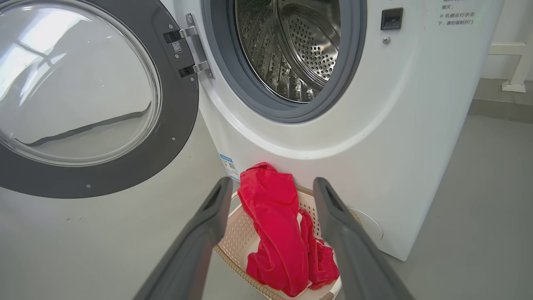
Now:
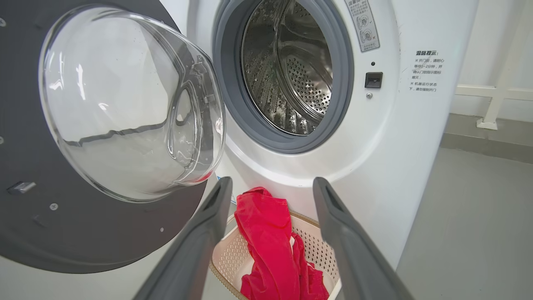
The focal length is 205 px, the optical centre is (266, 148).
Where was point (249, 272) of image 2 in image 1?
[255, 250]
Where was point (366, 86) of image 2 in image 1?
[382, 28]
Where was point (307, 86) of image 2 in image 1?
[313, 50]
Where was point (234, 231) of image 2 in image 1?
[238, 210]
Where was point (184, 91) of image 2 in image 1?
moved
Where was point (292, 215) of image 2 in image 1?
[299, 190]
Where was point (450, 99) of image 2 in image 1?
[492, 32]
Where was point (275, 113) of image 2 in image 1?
[278, 83]
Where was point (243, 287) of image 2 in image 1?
[249, 266]
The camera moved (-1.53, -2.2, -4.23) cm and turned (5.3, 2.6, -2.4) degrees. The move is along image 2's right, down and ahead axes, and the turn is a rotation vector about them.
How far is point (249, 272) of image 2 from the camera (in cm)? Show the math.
Match in image 1: (255, 250)
Lens distortion: small
Corrected for the turn = (255, 250) rotated by (-5.3, -2.6, 2.4) degrees = (240, 275)
Disparity in x = 240 - 249 = -9 px, too small to triangulate
Depth ≈ 51.0 cm
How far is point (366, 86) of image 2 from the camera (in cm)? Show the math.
Match in image 1: (382, 28)
Lens distortion: small
Corrected for the turn = (382, 28) rotated by (-5.3, -2.6, 2.4) degrees = (369, 59)
Disparity in y = 59 - 86 = -27 px
Pixels from centre = 59 - 148 = -89 px
Depth = (focal length × move down - pixels from centre × move ahead) / disparity = (205 × (-2.2) - (-89) × (-4.23)) / (-27) = (-451 - 376.47) / (-27) = -827.47 / (-27) = 30.6 cm
